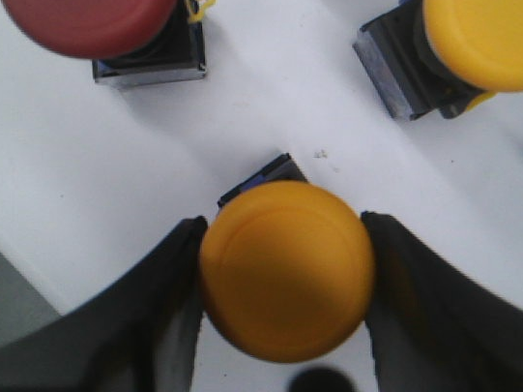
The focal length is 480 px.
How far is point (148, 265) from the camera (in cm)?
8.6
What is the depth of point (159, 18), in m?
0.104
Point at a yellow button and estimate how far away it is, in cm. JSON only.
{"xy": [286, 254], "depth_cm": 9.7}
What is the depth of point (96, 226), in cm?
17.2
